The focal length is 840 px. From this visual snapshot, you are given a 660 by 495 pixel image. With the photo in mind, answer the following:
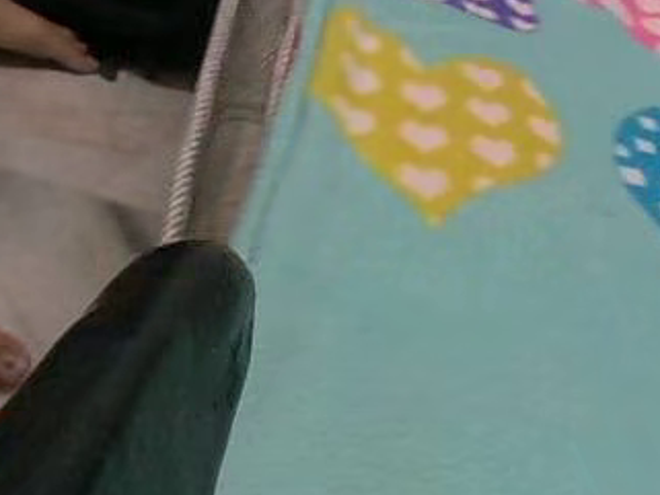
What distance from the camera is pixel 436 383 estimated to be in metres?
0.237

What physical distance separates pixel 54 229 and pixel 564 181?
0.603 m

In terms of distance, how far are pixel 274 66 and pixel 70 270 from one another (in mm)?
495

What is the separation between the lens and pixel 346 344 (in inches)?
9.46

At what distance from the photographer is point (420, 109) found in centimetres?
34.2

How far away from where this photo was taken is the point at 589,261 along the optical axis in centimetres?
29.6

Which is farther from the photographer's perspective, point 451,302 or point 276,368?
point 451,302

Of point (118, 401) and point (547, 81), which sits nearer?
point (118, 401)

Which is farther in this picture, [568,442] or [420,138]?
[420,138]

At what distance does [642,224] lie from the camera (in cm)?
32.0

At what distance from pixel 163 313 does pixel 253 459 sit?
0.132 metres

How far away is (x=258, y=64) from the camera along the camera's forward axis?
1.236 ft

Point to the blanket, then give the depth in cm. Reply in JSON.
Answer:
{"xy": [523, 434], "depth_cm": 23.0}

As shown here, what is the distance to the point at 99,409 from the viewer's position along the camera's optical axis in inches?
2.69

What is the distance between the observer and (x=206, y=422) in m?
0.088

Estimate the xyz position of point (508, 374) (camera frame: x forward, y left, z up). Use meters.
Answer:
(0.245, -0.054, -0.038)

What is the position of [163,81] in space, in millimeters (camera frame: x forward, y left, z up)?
(992, 184, 190)

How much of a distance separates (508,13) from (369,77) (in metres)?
0.123
